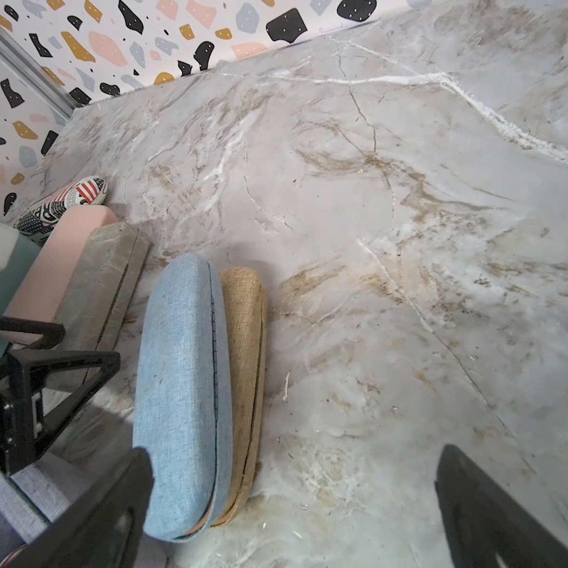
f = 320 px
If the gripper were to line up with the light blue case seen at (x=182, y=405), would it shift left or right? Left, that's it.
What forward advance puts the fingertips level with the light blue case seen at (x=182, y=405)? Approx. 6.1 centimeters.
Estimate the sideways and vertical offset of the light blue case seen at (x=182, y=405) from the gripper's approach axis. It's 6.0 centimeters left and 4.2 centimeters down in the gripper's frame.
